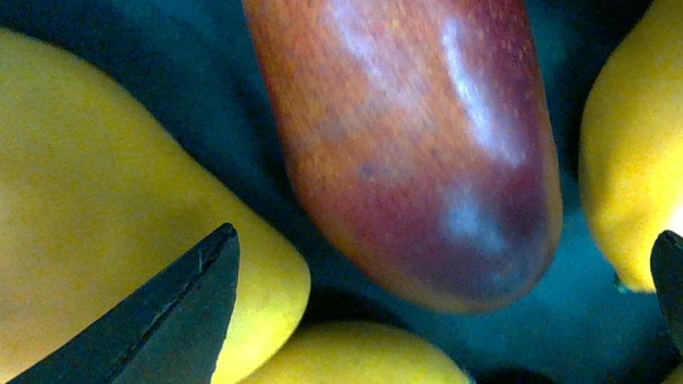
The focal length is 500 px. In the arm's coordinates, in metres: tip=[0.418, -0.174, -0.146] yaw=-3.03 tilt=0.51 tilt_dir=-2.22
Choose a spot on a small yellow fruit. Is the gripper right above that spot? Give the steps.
Small yellow fruit: pixel (343, 375)
Going straight down, the gripper lands at: (438, 242)
Offset right in the picture ≈ -0.014 m
Offset up in the picture ≈ -0.043 m
Picture right, in the arm's axes = (cos(yaw), sin(yaw)) = (cos(-3.03), sin(-3.03)) = (-0.994, -0.111)
Picture up, in the arm's axes = (-sin(yaw), cos(yaw)) = (0.111, -0.994)
Move = offset right × picture right + offset up × picture up = -0.014 × (-0.994, -0.111) + (-0.043) × (0.111, -0.994) = (0.009, 0.044) m
New position = tip + move = (0.418, -0.174) + (0.009, 0.044) = (0.427, -0.130) m
Distance to move = √(0.009² + 0.044²) = 0.045 m
Lined up (within 0.02 m)? 0.045 ≥ 0.02, so no
